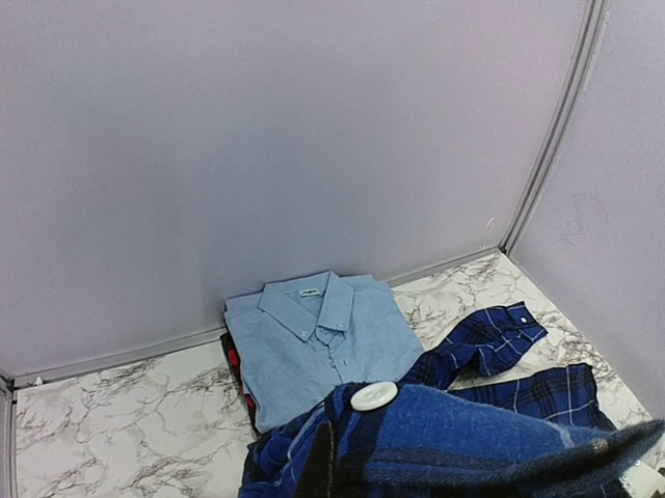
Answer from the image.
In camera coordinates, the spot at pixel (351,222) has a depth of 573 millimeters.
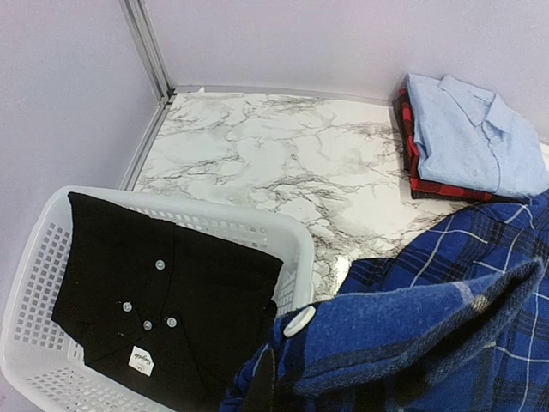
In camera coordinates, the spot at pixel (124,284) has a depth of 313 millimeters.
